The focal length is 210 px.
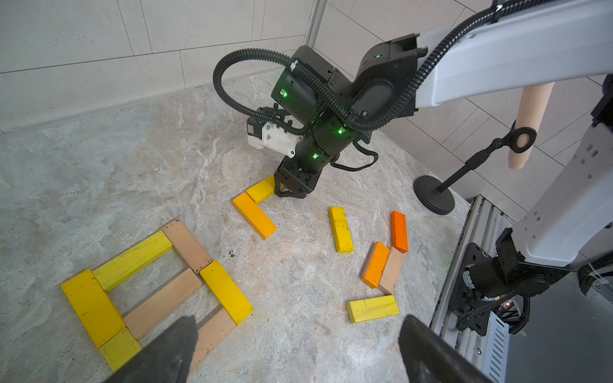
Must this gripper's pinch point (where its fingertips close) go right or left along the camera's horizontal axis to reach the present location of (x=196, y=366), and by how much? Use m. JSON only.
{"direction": "left", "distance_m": 0.122}

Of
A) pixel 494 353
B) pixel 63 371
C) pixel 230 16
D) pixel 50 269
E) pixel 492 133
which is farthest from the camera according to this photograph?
pixel 492 133

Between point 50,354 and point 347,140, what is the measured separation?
420mm

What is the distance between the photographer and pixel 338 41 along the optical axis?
70.5 cm

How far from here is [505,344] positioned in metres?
0.40

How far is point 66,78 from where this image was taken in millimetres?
372

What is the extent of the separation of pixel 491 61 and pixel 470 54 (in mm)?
19

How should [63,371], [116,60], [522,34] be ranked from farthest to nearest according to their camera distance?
[116,60], [63,371], [522,34]

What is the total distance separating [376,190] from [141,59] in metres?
0.58

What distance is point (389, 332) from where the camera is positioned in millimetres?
352

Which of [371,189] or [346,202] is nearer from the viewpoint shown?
[346,202]

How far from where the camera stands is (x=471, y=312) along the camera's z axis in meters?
0.34

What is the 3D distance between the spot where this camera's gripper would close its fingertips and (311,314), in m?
0.26

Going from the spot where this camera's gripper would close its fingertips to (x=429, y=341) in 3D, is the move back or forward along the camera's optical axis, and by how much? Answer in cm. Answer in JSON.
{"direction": "back", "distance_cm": 2.2}

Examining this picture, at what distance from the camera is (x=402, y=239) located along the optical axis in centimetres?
44.8

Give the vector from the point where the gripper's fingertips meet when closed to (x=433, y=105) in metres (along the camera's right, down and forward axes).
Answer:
(0.149, -0.148, 0.140)

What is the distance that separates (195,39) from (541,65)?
585mm

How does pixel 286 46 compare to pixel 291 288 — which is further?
pixel 286 46

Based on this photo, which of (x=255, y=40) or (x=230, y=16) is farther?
(x=255, y=40)

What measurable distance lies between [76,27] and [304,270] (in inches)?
20.68

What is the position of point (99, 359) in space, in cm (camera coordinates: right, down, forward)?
(-22.3, 16.8, 24.1)

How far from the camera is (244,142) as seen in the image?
0.48m

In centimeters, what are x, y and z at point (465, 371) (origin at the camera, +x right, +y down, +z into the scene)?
(4.8, 4.6, 6.1)

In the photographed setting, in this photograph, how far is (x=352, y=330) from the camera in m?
0.34

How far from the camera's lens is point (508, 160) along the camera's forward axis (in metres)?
0.46

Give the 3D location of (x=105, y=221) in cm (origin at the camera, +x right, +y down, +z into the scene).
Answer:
(-28.6, 2.9, 31.9)

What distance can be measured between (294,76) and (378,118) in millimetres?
112
